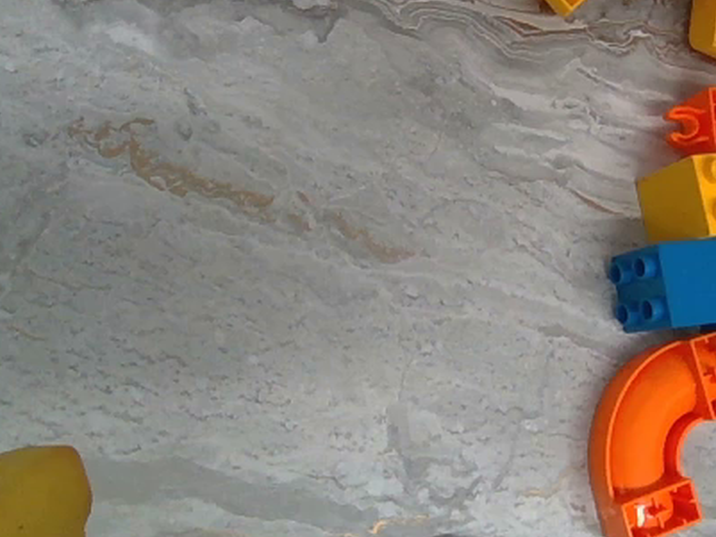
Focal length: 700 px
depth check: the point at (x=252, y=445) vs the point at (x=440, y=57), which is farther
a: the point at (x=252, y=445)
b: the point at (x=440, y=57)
b: the point at (x=440, y=57)
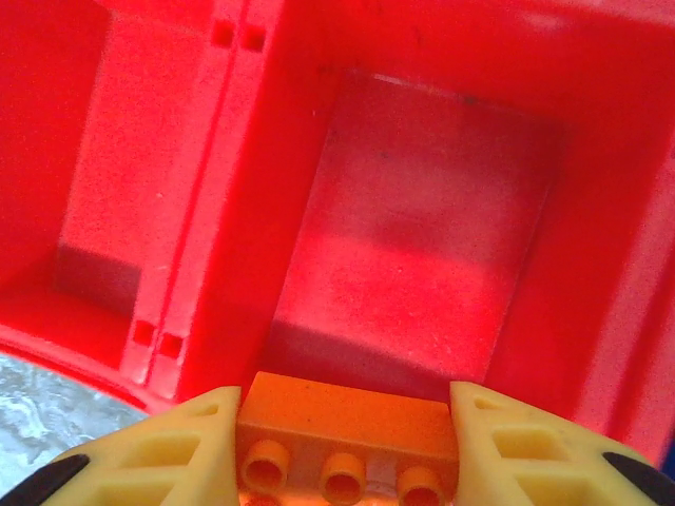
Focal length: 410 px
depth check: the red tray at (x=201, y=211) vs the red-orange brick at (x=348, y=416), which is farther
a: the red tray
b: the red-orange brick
a: the red tray
